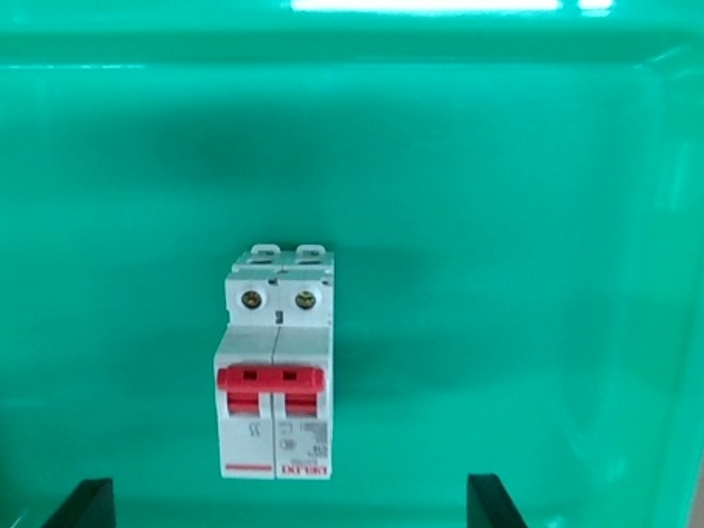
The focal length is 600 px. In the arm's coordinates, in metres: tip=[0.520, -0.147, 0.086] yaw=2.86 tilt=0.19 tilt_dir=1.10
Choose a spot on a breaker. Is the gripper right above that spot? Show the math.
Breaker: at (273, 366)
Where the gripper would land: (298, 434)
Offset right in the image ~ -0.007 m
Offset up in the image ~ 0.024 m
Image right, in the arm's axes = (cos(yaw), sin(yaw)) = (cos(2.86), sin(2.86)) = (-0.961, 0.278)
Image up, in the arm's axes = (-sin(yaw), cos(yaw)) = (-0.278, -0.961)
Move = offset right * image right + offset up * image up = -0.007 * (-0.961, 0.278) + 0.024 * (-0.278, -0.961) = (0.000, -0.025) m
Goal = tip + move = (0.520, -0.147) + (0.000, -0.025) = (0.520, -0.172) m
Length of the move = sqrt(0.000**2 + (-0.025)**2) = 0.025 m
Lined up (within 0.02 m)? 0.025 >= 0.02, so no
